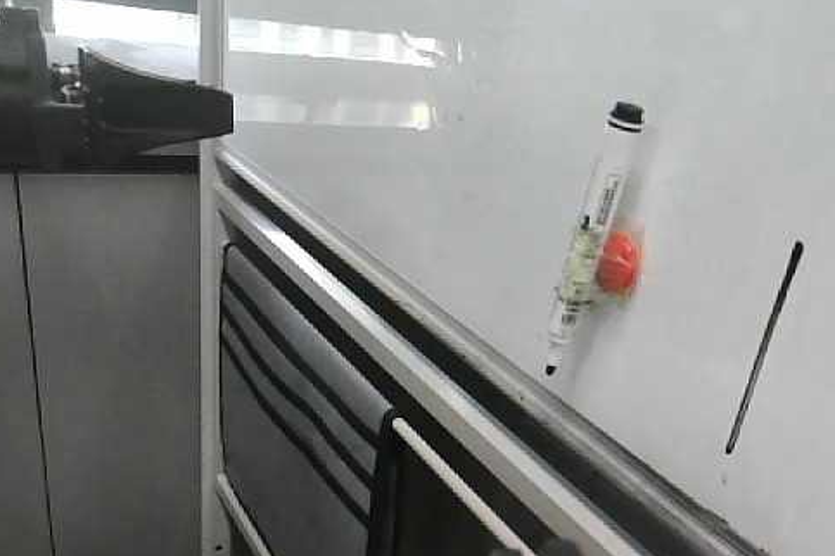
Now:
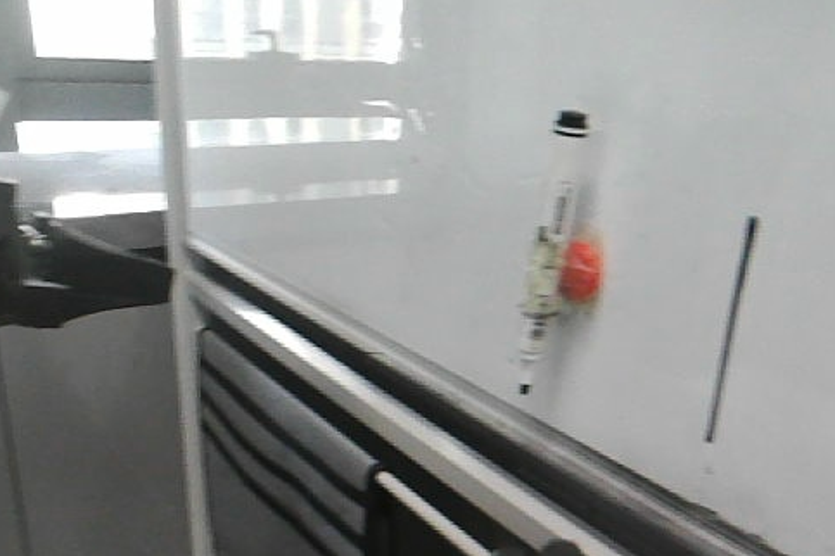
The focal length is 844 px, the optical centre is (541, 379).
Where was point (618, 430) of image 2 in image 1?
[638, 425]
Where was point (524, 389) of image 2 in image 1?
[550, 370]
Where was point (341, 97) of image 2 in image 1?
[390, 36]
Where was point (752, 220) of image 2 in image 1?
[797, 245]
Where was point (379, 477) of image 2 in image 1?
[394, 423]
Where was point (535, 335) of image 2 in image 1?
[566, 320]
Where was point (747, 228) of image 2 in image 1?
[792, 253]
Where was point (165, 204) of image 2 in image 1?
hidden
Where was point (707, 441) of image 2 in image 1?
[727, 451]
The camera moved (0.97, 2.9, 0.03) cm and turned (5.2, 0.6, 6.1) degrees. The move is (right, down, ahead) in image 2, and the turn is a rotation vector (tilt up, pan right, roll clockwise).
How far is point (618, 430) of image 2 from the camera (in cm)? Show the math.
Match in image 1: (638, 425)
Lens distortion: small
With the camera's turn undone = (638, 425) rotated by (-5.2, -0.6, -6.1) degrees = (638, 492)
Parallax in y = 492 - 430 = 62 px
Pixels from centre = 492 - 379 = 113 px
Depth = (focal length * move down - pixels from centre * move ahead) / parallax = (844 * 2.9 - 113 * 0.03) / 62 = (2447.6 - 3.39) / 62 = 2444.21 / 62 = 39.4 cm
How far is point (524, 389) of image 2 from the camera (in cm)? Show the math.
Match in image 1: (550, 370)
Lens distortion: small
With the camera's turn undone = (550, 370) rotated by (-5.2, -0.6, -6.1) degrees = (544, 446)
Parallax in y = 446 - 389 = 57 px
Pixels from centre = 446 - 379 = 67 px
Depth = (focal length * move down - pixels from centre * move ahead) / parallax = (844 * 2.9 - 67 * 0.03) / 57 = (2447.6 - 2.01) / 57 = 2445.59 / 57 = 42.9 cm
